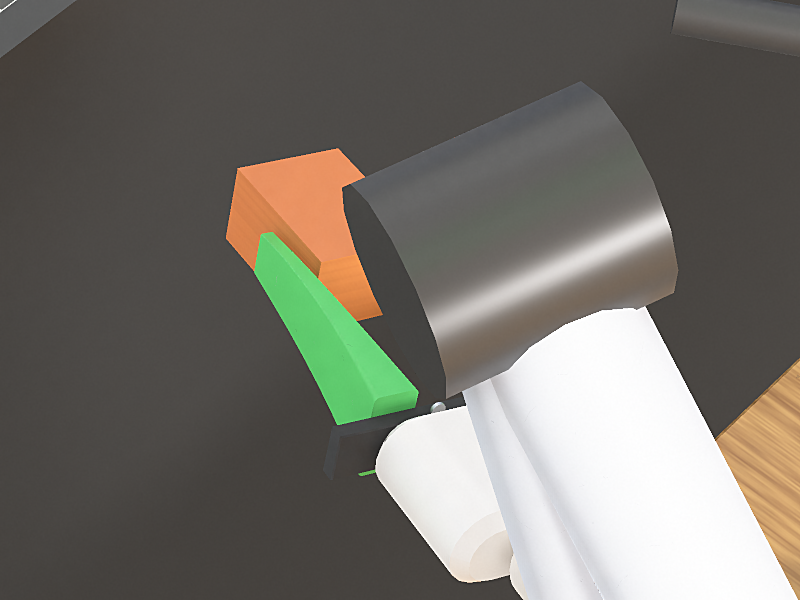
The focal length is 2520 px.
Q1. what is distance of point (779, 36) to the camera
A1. Somewhere near 108.2 cm.

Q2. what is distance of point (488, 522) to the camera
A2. Somewhere near 75.0 cm.

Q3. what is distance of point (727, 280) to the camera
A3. Somewhere near 165.4 cm.

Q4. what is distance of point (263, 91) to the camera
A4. Somewhere near 117.0 cm.

